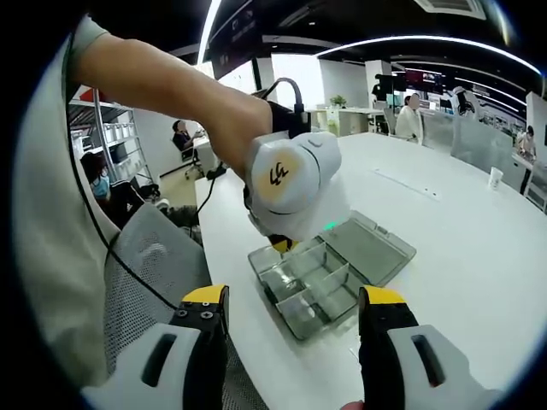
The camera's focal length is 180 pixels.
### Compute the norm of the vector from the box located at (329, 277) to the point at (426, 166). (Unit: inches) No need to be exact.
27 in.

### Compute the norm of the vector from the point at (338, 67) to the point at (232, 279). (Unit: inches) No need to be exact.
242 in.

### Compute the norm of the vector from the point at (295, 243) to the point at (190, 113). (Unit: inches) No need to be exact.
8 in.

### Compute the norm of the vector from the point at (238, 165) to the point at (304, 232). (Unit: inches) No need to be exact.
3 in.

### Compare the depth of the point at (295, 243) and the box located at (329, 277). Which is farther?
The point at (295, 243).

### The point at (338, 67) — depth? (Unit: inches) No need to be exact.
163 in.

